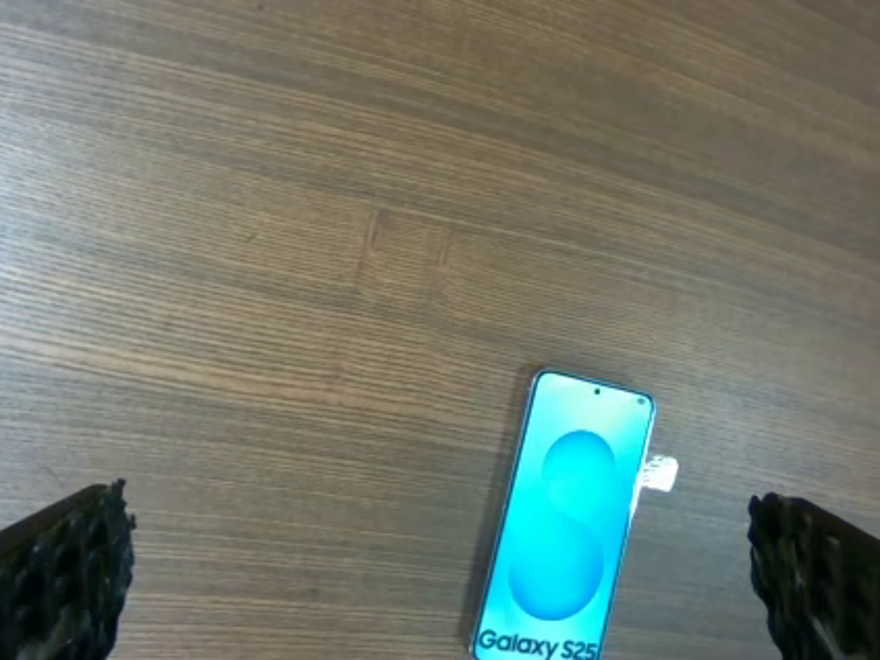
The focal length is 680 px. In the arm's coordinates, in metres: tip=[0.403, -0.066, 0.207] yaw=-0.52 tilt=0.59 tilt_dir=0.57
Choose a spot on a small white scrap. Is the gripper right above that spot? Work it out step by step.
Small white scrap: pixel (658, 472)
Going straight down, the gripper lands at: (308, 386)
Offset right in the picture ≈ 0.186 m
Offset up in the picture ≈ -0.049 m
Picture right, in the arm's axes = (cos(yaw), sin(yaw)) = (cos(-0.52), sin(-0.52)) = (0.868, -0.497)
Picture up, in the arm's axes = (-sin(yaw), cos(yaw)) = (0.497, 0.868)
Move = offset right * picture right + offset up * picture up = 0.186 * (0.868, -0.497) + (-0.049) * (0.497, 0.868) = (0.137, -0.135) m
New position = tip + move = (0.403, -0.066) + (0.137, -0.135) = (0.540, -0.201) m
Distance to move = sqrt(0.137^2 + (-0.135)^2) = 0.192 m
Lined up (within 0.02 m)? 0.192 >= 0.02, so no
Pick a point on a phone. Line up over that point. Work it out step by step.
Phone: pixel (571, 501)
Going straight down, the gripper lands at: (308, 386)
Offset right in the picture ≈ 0.129 m
Offset up in the picture ≈ -0.059 m
Picture right, in the arm's axes = (cos(yaw), sin(yaw)) = (cos(-0.52), sin(-0.52)) = (0.868, -0.497)
Picture up, in the arm's axes = (-sin(yaw), cos(yaw)) = (0.497, 0.868)
Move = offset right * picture right + offset up * picture up = 0.129 * (0.868, -0.497) + (-0.059) * (0.497, 0.868) = (0.083, -0.115) m
New position = tip + move = (0.403, -0.066) + (0.083, -0.115) = (0.486, -0.181) m
Distance to move = sqrt(0.083^2 + (-0.115)^2) = 0.142 m
Lined up before the move (within 0.02 m)? 0.142 >= 0.02, so no
